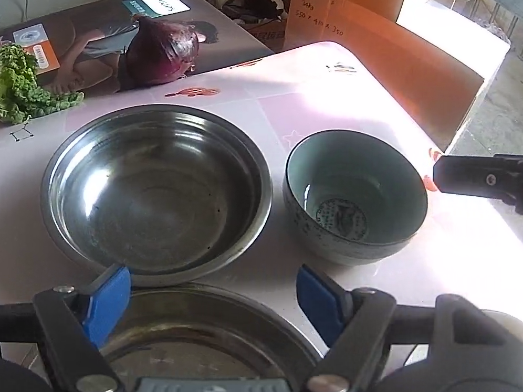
[request] How broad is the steel bowl near (x=164, y=192)?
(A) 0.05 m
(B) 0.09 m
(C) 0.02 m
(D) 0.16 m
[reply] D
[request] I'm trying to figure out if the red onion or the steel bowl near (x=164, y=192) is closer to the camera. Which?
(A) the steel bowl
(B) the red onion
[reply] A
